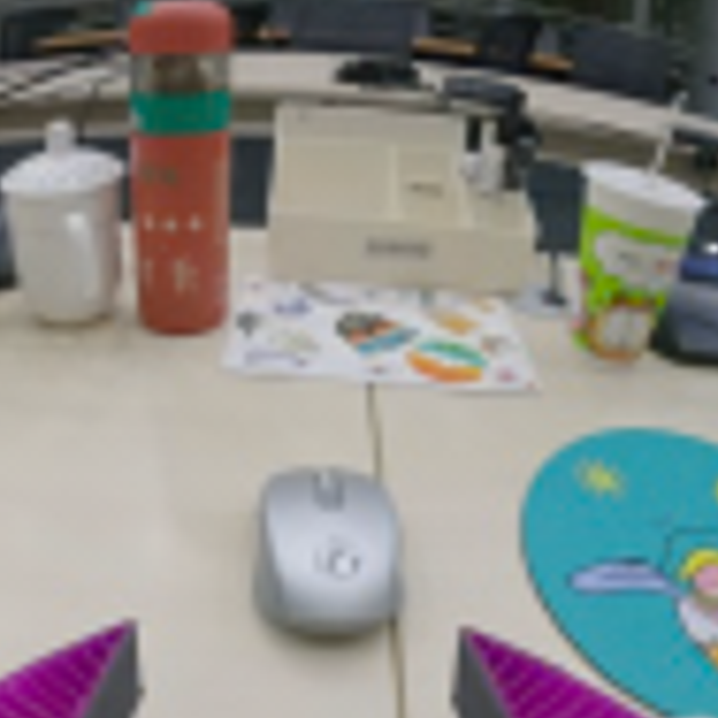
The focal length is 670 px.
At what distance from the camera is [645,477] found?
0.365 m

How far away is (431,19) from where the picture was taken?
4798 millimetres

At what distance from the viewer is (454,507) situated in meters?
0.333

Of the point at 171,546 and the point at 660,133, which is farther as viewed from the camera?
the point at 660,133

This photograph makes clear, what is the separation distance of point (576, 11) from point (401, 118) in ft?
17.517

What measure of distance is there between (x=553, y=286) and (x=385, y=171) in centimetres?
17.9

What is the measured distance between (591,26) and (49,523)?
352.0 cm

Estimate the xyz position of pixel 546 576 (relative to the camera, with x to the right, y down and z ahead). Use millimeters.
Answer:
(89, 101, 294)

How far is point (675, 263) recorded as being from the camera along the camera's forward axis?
1.396 feet

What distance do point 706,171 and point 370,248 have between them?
4.899ft

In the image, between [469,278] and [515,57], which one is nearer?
[469,278]

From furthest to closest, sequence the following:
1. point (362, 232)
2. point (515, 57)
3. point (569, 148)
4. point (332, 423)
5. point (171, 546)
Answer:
1. point (515, 57)
2. point (569, 148)
3. point (362, 232)
4. point (332, 423)
5. point (171, 546)

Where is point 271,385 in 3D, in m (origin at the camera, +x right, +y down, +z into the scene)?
(-0.054, 0.016, 0.412)

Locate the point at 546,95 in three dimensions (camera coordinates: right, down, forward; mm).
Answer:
(578, -798, 1866)

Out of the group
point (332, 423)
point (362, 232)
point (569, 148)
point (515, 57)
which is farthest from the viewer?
point (515, 57)

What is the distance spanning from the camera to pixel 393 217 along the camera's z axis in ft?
1.805

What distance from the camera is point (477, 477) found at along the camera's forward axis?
0.356 meters

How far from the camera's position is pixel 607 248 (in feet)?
1.400

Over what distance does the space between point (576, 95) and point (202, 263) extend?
1979mm

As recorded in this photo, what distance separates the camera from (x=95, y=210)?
406 millimetres

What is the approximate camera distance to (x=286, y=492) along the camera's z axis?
0.291 m

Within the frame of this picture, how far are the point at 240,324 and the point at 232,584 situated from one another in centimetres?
23.7

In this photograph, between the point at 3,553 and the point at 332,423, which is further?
the point at 332,423
